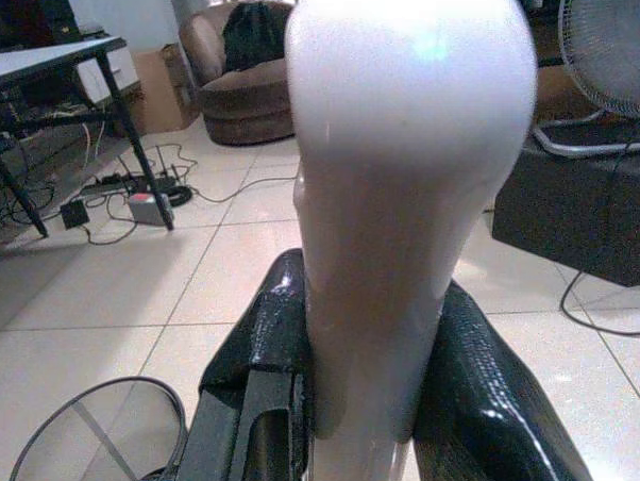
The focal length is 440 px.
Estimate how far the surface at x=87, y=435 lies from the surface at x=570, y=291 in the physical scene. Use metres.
My estimate is 1.052 m.
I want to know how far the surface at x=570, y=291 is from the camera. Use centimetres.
Somewhere near 104.0 cm.
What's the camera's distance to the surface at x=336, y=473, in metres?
I'd estimate 0.080 m.
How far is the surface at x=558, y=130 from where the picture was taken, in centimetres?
108.1 cm or so.
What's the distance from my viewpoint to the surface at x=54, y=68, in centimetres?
103.6 cm.
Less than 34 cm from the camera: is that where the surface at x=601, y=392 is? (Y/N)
N.
